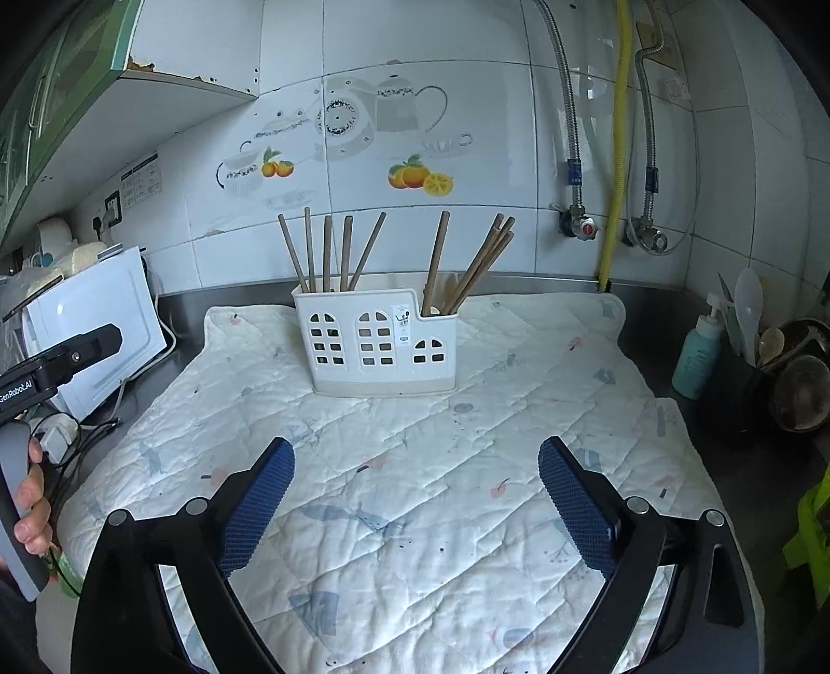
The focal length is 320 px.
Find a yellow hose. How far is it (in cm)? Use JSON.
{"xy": [618, 153], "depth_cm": 33.0}
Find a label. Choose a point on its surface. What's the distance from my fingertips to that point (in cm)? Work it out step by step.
Where the fingertips would meet: pixel (416, 440), depth: about 12.9 cm
Label: pixel (402, 312), depth: about 35.4 cm
Ahead = object depth - fingertip depth = 35.4 - 12.9 = 22.5 cm
Right of the fingertips: about -1.4 cm
Down from the fingertips: about -8.2 cm
Total distance = sqrt(ahead^2 + right^2 + down^2) = sqrt(22.5^2 + (-1.4)^2 + (-8.2)^2) = 24.0 cm
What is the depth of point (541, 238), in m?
0.46
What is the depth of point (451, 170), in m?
0.43
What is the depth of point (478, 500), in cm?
26.2
